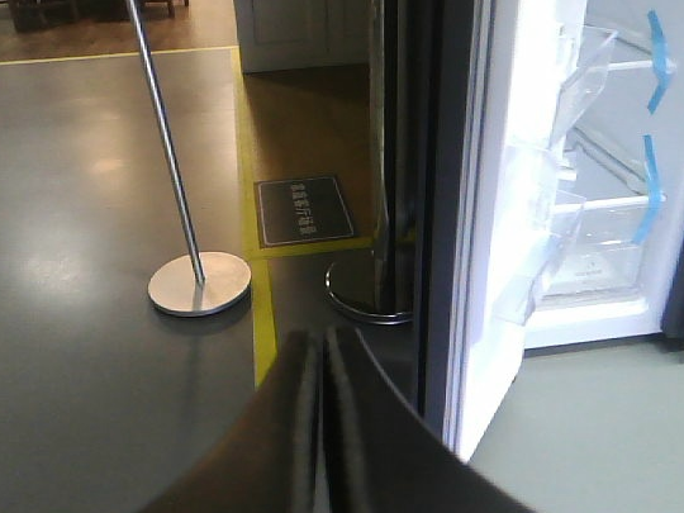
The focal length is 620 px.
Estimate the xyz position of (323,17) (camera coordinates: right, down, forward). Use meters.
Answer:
(-0.099, -1.301, 3.338)

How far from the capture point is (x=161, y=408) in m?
1.354

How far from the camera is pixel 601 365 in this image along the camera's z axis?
4.621 feet

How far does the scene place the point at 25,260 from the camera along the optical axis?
1.871m

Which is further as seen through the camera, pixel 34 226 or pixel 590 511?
pixel 34 226

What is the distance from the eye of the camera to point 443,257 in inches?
33.70

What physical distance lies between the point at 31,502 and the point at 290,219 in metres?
1.086

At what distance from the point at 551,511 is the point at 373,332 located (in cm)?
55.3

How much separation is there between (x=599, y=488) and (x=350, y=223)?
104.4 cm

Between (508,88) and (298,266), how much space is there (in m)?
1.127

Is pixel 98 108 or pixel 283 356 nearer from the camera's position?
pixel 283 356

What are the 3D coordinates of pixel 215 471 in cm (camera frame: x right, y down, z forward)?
(-1.4, 2.5, 7.4)

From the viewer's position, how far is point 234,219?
2026 mm

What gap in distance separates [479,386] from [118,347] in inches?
34.35

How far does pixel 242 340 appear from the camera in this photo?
4.999 feet

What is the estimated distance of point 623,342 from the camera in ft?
4.812

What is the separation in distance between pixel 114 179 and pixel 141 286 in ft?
2.475

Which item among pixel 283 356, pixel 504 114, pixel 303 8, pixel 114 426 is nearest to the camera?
pixel 283 356

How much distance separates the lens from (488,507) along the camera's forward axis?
0.218ft

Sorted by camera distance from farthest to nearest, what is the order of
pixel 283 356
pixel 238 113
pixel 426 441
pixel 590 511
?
pixel 238 113, pixel 590 511, pixel 283 356, pixel 426 441

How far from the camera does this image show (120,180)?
2299mm

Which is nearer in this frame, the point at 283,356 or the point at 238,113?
the point at 283,356

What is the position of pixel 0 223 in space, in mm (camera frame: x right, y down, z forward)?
(-1139, -110, 2065)
